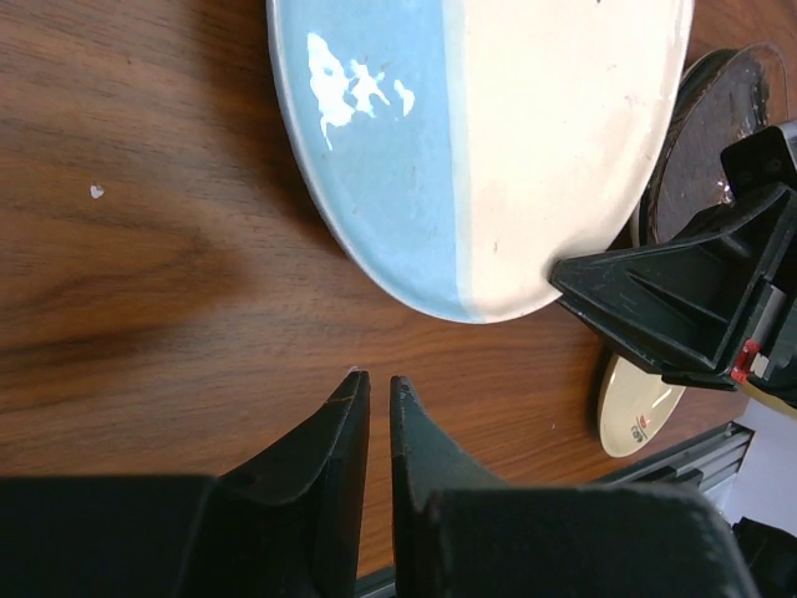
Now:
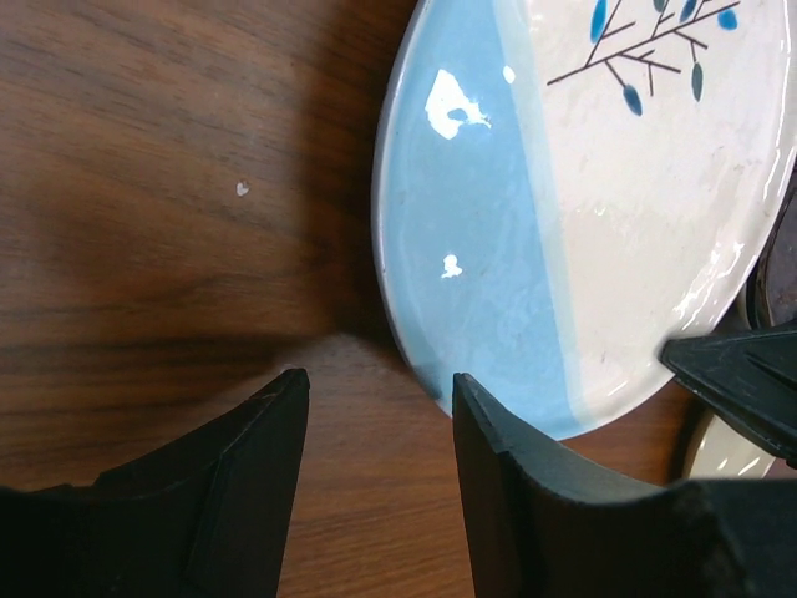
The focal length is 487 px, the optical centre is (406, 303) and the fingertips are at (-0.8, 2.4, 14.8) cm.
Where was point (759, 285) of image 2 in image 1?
[649, 206]
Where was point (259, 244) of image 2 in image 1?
[125, 243]
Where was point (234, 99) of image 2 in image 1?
[71, 103]
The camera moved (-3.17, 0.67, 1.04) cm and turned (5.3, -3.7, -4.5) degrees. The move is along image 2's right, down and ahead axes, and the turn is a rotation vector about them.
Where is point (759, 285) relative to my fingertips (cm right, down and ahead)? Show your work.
Match in image 1: (649, 206)
Lens distortion: small
Corrected for the turn = (649, 206) rotated by (-5.3, 3.7, 4.5) degrees = (692, 270)
Disparity in x = 692 - 759 = -67 px
Pixels from centre = 692 - 406 = 286 px
Depth = (focal length * move right - pixels from centre * move ahead) / disparity = (487 * (-3.17) - 286 * 1.04) / (-67) = (-1543.79 - 297.44) / (-67) = -1841.23 / (-67) = 27.5 cm
Right of the camera ≈ 20.2 cm
Down from the camera ≈ -1.0 cm
Offset = (right, down, depth) - fingertips = (20.2, -1.0, 27.5) - (-0.8, 2.4, 14.8) = (21.0, -3.4, 12.7) cm
Between the fingers? no
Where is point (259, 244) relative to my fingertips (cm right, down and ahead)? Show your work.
Match in image 1: (125, 243)
Lens distortion: small
Corrected for the turn = (125, 243) rotated by (-5.3, 3.7, 4.5) degrees = (171, 270)
Disparity in x = 171 - 259 = -88 px
Pixels from centre = 171 - 406 = -235 px
Depth = (focal length * move right - pixels from centre * move ahead) / disparity = (487 * (-3.17) - (-235) * 1.04) / (-88) = (-1543.79 - (-244.4)) / (-88) = -1299.39 / (-88) = 14.8 cm
Right of the camera = (x - centre x) * depth / focal length = (259 - 406) * 14.8 / 487 = -4.5 cm
Down from the camera = (y - centre y) * depth / focal length = (244 - 303) * 14.8 / 487 = -1.8 cm
Offset = (right, down, depth) - fingertips = (-4.5, -1.8, 14.8) - (-0.8, 2.4, 14.8) = (-3.7, -4.2, 0.0) cm
Between the fingers? no
